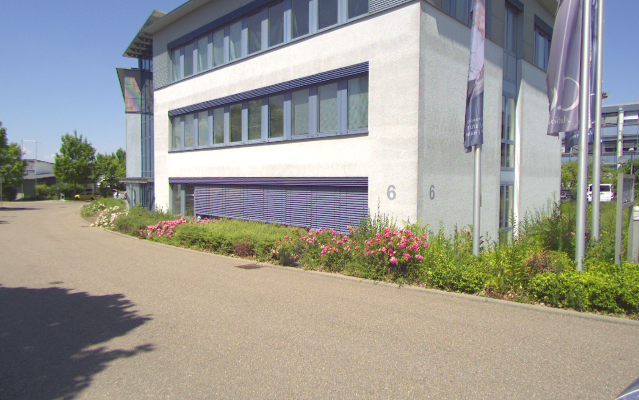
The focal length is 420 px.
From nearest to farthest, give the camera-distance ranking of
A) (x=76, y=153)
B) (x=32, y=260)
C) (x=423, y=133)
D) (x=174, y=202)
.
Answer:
(x=32, y=260)
(x=423, y=133)
(x=174, y=202)
(x=76, y=153)

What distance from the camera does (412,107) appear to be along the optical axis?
443 inches

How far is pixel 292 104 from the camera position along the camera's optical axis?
48.0 feet

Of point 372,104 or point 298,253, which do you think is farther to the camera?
point 372,104

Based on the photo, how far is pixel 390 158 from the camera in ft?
38.6

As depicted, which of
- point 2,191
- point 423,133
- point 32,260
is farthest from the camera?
point 2,191

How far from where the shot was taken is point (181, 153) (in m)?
19.6

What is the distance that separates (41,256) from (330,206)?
26.5 ft

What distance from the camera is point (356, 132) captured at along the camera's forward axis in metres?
12.5

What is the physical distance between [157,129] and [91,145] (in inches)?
1818

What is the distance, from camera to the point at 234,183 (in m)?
17.0

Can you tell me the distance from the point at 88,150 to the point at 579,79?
2530 inches

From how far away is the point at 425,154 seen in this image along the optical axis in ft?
37.4

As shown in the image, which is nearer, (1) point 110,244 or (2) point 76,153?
(1) point 110,244

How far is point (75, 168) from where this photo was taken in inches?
2244

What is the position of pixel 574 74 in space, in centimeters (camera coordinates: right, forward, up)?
(384, 661, 182)

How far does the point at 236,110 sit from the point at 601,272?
15.7m

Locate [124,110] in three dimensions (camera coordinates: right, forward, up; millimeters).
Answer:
(-13450, 27965, 5924)

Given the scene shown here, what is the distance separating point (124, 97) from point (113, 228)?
45.8 feet

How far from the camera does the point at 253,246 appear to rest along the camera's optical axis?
1010 cm

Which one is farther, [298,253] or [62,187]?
[62,187]

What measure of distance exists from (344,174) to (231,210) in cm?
623

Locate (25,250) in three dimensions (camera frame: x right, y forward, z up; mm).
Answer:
(-7955, 10860, -1302)
